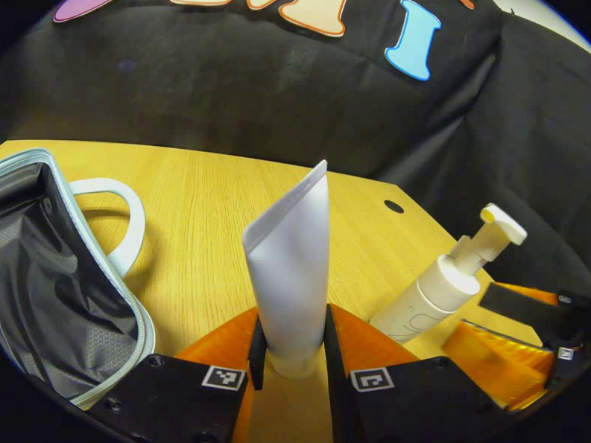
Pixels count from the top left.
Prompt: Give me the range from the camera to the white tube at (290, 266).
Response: 3.0 in

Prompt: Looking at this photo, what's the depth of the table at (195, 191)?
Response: 12.4 in

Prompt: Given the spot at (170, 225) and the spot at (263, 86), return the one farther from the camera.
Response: the spot at (263, 86)

